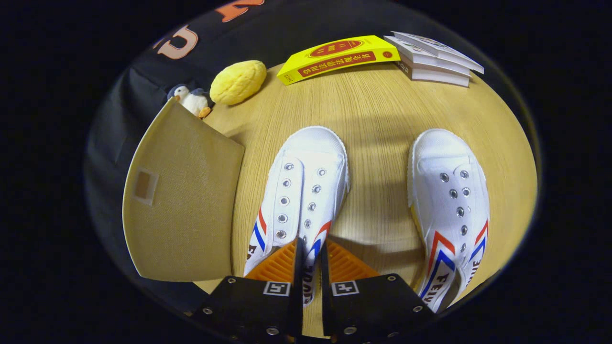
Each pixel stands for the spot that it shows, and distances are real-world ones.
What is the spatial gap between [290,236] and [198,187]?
13.2 centimetres

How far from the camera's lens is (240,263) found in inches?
6.54

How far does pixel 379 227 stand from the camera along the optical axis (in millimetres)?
137

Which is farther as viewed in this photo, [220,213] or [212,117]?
[212,117]

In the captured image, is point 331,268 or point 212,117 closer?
point 331,268

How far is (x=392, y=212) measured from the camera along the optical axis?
13.8 cm

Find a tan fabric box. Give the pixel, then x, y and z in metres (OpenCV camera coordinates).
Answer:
(186,200), at (-0.144, 0.030, 0.137)

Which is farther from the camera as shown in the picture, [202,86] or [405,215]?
[202,86]

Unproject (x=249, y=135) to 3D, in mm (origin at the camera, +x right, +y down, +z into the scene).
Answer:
(-113, -90, 263)

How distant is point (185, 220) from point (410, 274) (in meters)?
0.24

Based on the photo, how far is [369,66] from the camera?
0.740 ft

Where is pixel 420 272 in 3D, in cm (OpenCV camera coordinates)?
(10.6, 10.5, 9.6)

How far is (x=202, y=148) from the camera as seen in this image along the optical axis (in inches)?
6.47

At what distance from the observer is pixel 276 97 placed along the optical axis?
0.933 ft

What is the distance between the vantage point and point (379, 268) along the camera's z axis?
116 millimetres

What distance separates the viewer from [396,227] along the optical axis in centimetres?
13.1

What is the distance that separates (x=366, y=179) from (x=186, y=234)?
0.21 meters

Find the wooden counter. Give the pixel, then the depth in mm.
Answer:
(377, 110), 184 mm

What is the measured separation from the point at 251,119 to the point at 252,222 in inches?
9.14
